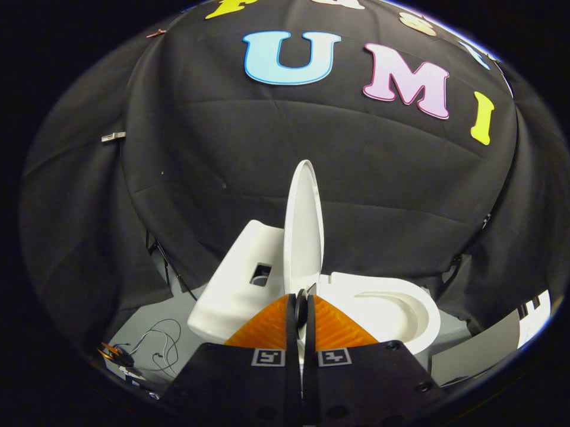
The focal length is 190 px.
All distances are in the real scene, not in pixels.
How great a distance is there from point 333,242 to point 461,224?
2.240ft

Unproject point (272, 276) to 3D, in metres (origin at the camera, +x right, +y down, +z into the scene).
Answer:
(-0.027, 0.141, 0.363)

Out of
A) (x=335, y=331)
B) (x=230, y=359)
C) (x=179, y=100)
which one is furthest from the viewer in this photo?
(x=179, y=100)

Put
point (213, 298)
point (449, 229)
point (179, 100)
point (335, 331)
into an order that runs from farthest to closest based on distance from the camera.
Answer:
1. point (449, 229)
2. point (179, 100)
3. point (213, 298)
4. point (335, 331)

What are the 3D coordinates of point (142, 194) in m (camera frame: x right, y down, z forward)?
(-0.600, -0.099, 0.651)

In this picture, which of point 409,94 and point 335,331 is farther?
point 409,94

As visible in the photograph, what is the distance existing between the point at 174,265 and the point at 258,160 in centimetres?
67.9

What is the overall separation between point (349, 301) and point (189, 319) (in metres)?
0.448

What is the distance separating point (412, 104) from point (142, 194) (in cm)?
109.3

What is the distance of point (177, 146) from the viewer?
0.603 metres

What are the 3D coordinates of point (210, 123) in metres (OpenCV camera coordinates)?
(-0.258, -0.351, 0.559)

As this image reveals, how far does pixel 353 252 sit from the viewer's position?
80.9 centimetres

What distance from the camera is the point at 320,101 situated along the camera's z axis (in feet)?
1.667

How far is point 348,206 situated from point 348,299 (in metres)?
0.382

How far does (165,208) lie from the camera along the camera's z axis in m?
0.720

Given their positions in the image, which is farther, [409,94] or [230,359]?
[409,94]

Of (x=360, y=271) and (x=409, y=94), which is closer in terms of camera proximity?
(x=409, y=94)

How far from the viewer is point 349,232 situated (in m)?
0.752

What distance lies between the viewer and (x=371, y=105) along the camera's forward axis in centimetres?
49.2

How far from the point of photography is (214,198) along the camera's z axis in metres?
0.713

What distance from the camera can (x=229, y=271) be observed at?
351mm

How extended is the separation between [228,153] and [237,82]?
0.291 m

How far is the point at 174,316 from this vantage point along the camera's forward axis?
2.391ft
